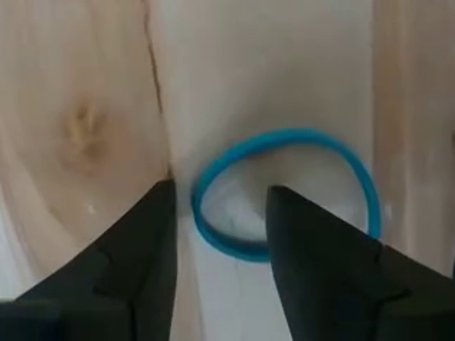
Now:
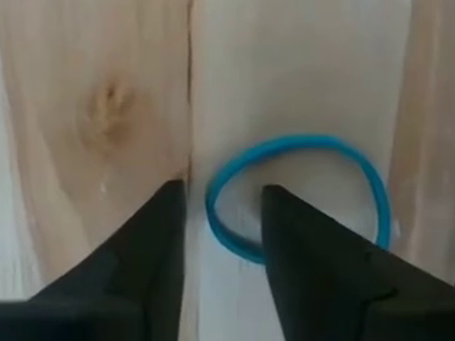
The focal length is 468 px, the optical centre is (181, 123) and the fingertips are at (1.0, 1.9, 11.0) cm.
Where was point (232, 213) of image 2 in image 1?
[220, 214]
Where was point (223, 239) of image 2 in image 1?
[212, 240]
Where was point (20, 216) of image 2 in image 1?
[14, 244]
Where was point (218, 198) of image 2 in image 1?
[203, 201]
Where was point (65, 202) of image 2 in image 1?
[56, 225]
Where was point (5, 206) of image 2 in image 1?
out of view
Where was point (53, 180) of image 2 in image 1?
[40, 205]
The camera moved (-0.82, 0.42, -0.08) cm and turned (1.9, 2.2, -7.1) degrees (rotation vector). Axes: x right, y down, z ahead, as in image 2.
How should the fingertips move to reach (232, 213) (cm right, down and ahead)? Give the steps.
Match in image 1: (220, 214)
Lens distortion: small
Corrected for the turn = (220, 214) rotated by (-1.9, -2.2, 7.1) degrees = (190, 233)
Disparity in x = 190 - 232 = -42 px
Pixels from centre = 190 - 181 = 9 px
Depth = (focal length · move right - pixels from centre · move ahead) / disparity = (468 · (-0.82) - 9 · (-0.08)) / (-42) = (-383.76 - (-0.72)) / (-42) = -383.04 / (-42) = 9.1 cm
Right of the camera = (x - centre x) · depth / focal length = (232 - 181) · 9.1 / 468 = 1.0 cm
Down from the camera = (y - centre y) · depth / focal length = (213 - 123) · 9.1 / 468 = 1.8 cm
From the fingertips = (right, down, depth) - fingertips = (1.0, 1.8, 9.1) - (1.0, 1.9, 11.0) = (0.0, -0.1, -1.9) cm
Is that point where the fingertips would close? yes
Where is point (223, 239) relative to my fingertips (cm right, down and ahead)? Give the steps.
Match in image 1: (212, 240)
Lens distortion: small
Corrected for the turn = (212, 240) rotated by (-1.9, -2.2, 7.1) degrees = (178, 258)
Disparity in x = 178 - 223 = -45 px
Pixels from centre = 178 - 181 = -3 px
Depth = (focal length · move right - pixels from centre · move ahead) / disparity = (468 · (-0.82) - (-3) · (-0.08)) / (-45) = (-383.76 - 0.24) / (-45) = -384 / (-45) = 8.5 cm
Right of the camera = (x - centre x) · depth / focal length = (223 - 181) · 8.5 / 468 = 0.8 cm
Down from the camera = (y - centre y) · depth / focal length = (239 - 123) · 8.5 / 468 = 2.1 cm
From the fingertips = (right, down, depth) - fingertips = (0.8, 2.1, 8.5) - (1.0, 1.9, 11.0) = (-0.2, 0.2, -2.5) cm
Is that point where the fingertips would close? yes
